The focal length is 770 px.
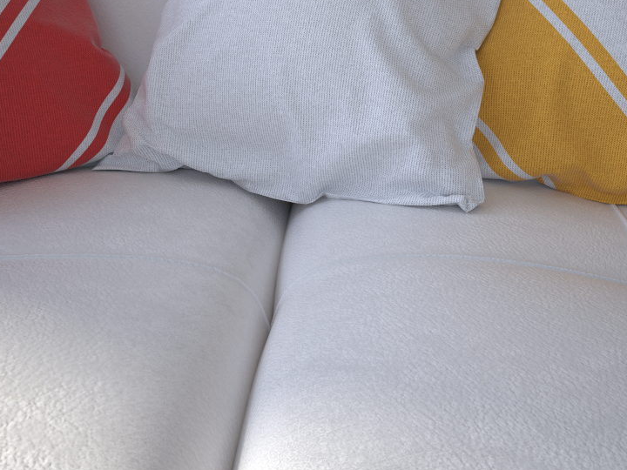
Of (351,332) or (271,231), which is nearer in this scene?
(351,332)

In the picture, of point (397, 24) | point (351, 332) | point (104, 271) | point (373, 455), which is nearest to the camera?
point (373, 455)

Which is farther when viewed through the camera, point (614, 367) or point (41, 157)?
point (41, 157)

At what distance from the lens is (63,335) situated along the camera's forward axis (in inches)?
24.8

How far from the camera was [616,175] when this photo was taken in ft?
3.08

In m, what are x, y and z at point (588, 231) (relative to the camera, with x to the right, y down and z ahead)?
(0.32, 0.00, 0.88)

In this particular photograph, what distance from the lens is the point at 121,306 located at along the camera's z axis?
27.2 inches

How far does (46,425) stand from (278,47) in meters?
0.57

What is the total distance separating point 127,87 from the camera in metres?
1.10

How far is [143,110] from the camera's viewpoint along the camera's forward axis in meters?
1.02

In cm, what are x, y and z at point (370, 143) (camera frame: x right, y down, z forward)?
(7, -11, 91)

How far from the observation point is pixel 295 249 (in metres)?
0.90

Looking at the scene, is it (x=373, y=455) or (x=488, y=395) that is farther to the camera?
(x=488, y=395)

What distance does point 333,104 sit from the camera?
92cm

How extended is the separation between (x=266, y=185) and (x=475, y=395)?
0.54 metres

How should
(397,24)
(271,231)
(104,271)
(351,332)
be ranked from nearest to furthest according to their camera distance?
(351,332) < (104,271) < (397,24) < (271,231)

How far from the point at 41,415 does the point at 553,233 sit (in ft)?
1.89

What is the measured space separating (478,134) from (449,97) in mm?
101

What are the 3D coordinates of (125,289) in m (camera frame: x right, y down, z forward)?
(-0.17, 0.05, 0.73)

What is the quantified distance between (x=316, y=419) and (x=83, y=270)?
1.10ft

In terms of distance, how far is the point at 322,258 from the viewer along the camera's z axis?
0.82 m

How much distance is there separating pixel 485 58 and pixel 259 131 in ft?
0.99

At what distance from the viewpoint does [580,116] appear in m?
0.94
